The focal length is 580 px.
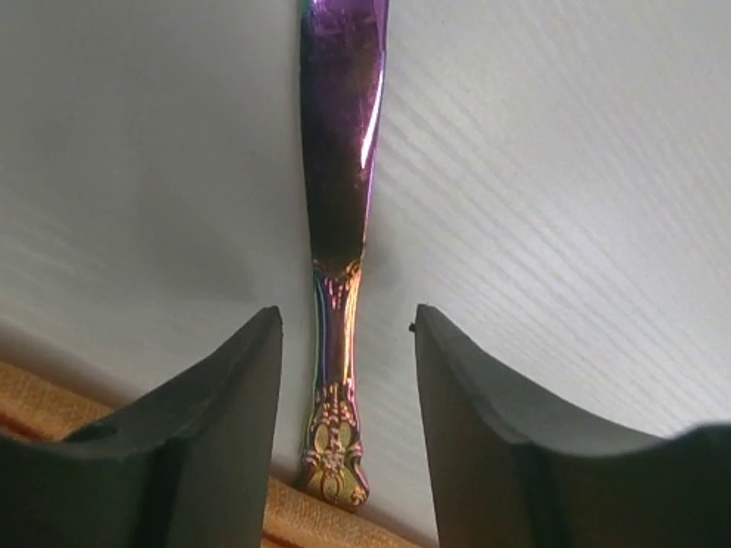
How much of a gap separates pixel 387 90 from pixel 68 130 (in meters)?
0.077

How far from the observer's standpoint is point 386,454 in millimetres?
208

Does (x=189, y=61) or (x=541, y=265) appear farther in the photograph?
(x=541, y=265)

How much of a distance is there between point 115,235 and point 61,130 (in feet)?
0.095

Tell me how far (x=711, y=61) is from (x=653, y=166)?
32 mm

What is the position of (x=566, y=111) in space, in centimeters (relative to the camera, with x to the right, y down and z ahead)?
(5.5, -4.4, 15.7)

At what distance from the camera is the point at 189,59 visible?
0.427 feet

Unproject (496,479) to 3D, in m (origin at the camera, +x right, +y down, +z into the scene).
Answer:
(0.015, 0.024, 0.067)

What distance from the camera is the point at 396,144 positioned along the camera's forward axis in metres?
0.151

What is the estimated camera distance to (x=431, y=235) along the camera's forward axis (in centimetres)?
16.8

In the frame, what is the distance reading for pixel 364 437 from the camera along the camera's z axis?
0.202m

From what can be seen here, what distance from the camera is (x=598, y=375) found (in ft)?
0.703

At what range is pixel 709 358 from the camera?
222 mm

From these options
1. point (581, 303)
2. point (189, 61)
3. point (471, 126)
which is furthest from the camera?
point (581, 303)

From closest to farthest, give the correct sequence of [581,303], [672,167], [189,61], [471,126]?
[189,61], [471,126], [672,167], [581,303]

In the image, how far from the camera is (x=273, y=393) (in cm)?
12.8

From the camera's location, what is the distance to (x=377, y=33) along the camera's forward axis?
13.3cm

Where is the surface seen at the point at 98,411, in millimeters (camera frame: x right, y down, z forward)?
(-76, 39, 162)

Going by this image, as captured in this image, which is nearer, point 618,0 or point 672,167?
point 618,0

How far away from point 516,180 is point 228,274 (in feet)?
0.281

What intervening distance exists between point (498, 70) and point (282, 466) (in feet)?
0.474

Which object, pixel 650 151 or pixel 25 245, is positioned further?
pixel 650 151

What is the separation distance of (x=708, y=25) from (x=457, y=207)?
0.082 metres
